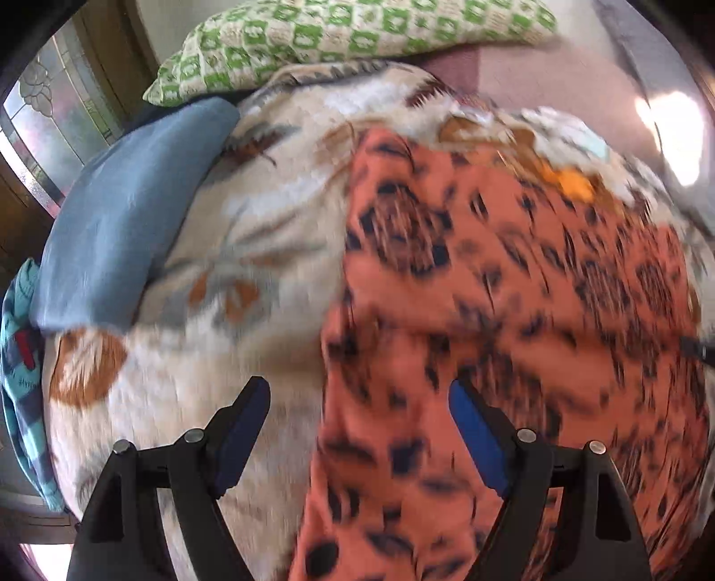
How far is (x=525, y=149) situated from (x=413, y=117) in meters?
0.143

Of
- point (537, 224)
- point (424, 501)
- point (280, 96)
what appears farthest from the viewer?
point (280, 96)

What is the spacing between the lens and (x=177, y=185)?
0.697 ft

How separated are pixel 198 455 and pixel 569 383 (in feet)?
0.677

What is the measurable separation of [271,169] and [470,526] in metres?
0.340

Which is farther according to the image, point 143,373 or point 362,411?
point 143,373

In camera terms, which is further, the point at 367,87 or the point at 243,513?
the point at 367,87

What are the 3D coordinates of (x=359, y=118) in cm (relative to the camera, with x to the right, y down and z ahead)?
(0.3, -23.4, 28.0)

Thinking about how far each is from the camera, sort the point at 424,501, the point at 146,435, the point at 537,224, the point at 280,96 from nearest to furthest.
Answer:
the point at 424,501 → the point at 146,435 → the point at 537,224 → the point at 280,96

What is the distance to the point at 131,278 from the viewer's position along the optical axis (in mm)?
167

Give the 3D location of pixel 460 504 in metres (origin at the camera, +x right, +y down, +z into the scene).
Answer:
(0.057, 0.107, 0.113)

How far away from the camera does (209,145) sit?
249 millimetres

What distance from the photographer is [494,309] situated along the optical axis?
0.489 ft

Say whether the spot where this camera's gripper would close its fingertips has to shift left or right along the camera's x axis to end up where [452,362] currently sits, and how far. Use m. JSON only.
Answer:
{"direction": "right", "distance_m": 0.054}

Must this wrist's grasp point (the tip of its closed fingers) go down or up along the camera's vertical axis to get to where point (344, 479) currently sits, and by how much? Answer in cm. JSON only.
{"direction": "down", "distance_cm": 5.3}

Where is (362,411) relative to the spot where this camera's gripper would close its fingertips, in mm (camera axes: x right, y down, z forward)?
(3, 19, 4)

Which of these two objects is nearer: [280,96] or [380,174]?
[380,174]

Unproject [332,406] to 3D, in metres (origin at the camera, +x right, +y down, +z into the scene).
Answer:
(-0.012, 0.051, 0.135)

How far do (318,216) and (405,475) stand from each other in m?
0.195

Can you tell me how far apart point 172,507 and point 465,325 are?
9.21 inches

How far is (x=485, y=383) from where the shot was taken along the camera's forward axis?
0.143m

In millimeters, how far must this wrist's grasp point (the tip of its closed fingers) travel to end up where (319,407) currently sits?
34

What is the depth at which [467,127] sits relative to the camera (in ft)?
0.914

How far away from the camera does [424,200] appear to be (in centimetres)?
18.5

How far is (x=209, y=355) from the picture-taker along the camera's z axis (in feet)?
0.499

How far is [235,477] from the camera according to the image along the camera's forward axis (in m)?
0.069

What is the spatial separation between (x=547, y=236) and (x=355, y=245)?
154mm
